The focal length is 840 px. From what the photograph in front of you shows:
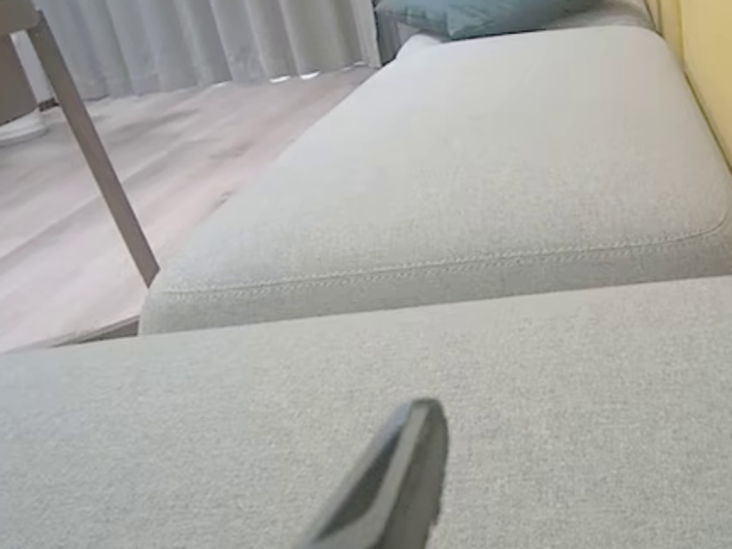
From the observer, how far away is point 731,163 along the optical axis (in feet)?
2.81

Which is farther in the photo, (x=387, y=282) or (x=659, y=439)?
(x=387, y=282)

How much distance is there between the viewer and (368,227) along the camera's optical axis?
2.543ft

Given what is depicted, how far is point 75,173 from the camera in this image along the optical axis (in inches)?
117.51

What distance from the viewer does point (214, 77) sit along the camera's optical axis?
13.906 feet

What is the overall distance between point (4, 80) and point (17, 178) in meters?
1.86

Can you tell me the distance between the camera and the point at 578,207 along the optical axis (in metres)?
0.72

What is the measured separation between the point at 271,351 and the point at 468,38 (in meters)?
1.34

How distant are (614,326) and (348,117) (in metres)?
0.79

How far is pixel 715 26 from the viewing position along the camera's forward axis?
0.97m

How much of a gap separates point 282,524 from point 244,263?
0.46 meters

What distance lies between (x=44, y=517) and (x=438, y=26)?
5.151 feet

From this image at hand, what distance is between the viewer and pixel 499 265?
27.47 inches

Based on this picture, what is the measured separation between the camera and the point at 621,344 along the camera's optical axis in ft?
1.37

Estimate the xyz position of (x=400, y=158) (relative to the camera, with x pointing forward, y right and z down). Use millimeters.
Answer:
(903, 38, -120)

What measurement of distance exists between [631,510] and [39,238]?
2.26 meters

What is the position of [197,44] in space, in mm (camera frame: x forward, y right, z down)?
(4191, -713, -1020)

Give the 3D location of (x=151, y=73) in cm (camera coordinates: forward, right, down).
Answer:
(430.5, -93.0, -90.4)

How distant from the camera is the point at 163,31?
4.21 meters
